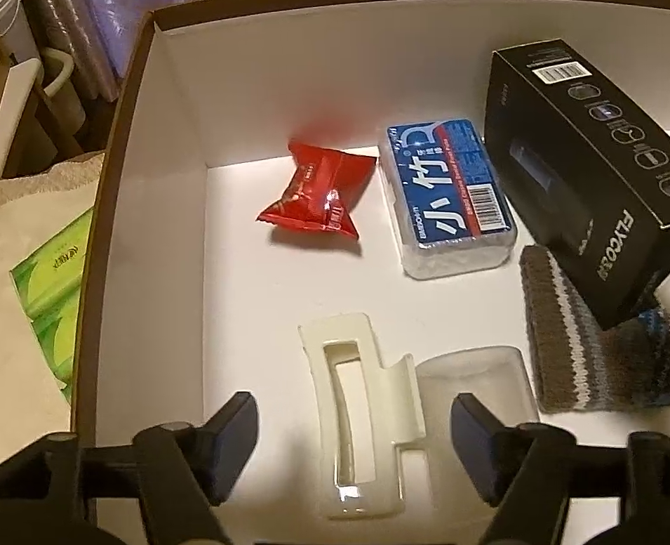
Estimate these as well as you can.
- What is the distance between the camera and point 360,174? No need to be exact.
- Approx. 0.29 m.
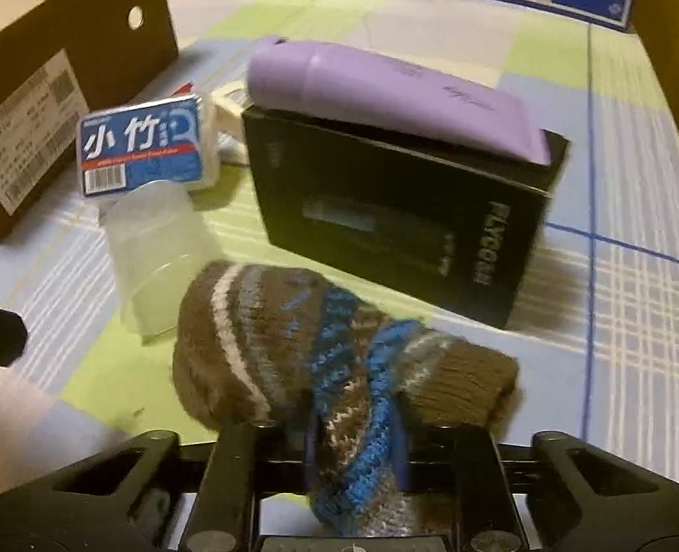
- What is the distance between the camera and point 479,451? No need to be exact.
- Approx. 0.08 m.
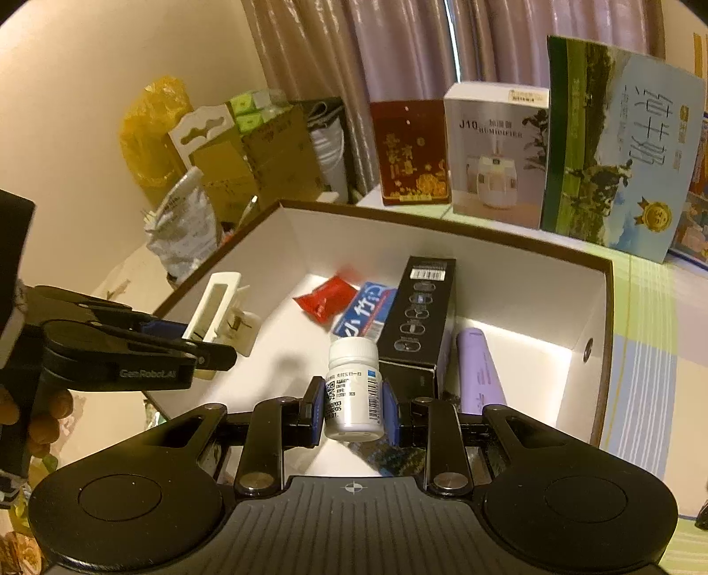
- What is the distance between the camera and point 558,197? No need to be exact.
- Approx. 0.36 m.
